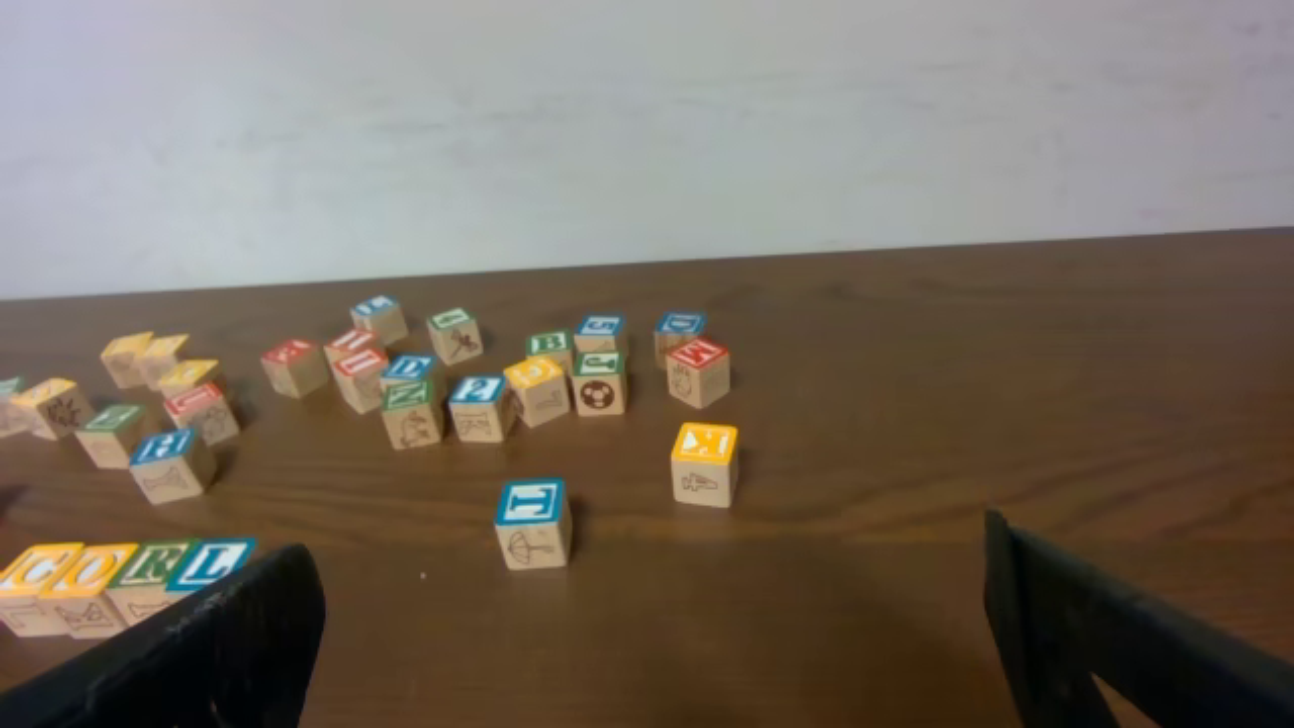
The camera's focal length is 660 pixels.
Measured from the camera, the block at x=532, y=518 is 302mm away.
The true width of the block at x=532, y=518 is 34mm.
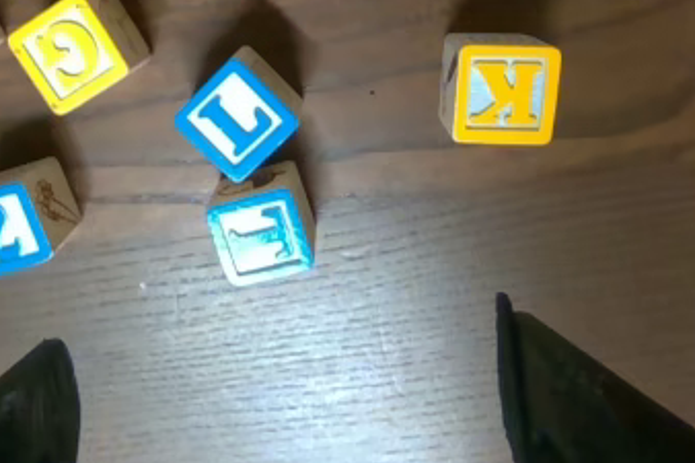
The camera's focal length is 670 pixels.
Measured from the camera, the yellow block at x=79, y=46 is 210mm away.
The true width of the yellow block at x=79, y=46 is 37mm.
